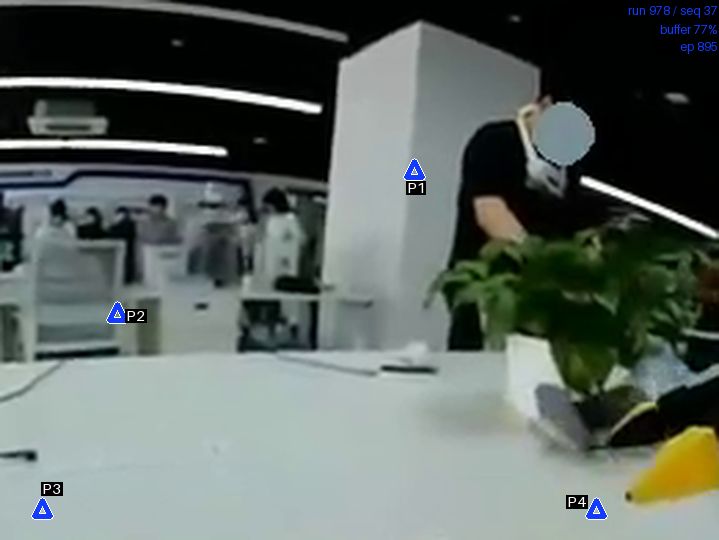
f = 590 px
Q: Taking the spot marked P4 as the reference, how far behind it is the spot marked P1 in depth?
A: by 280 cm
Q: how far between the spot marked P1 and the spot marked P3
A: Around 306 cm.
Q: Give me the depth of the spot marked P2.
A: Looks like 248 cm.
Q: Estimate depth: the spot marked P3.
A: That's 41 cm.
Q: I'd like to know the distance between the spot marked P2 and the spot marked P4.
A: Roughly 238 cm in a straight line.
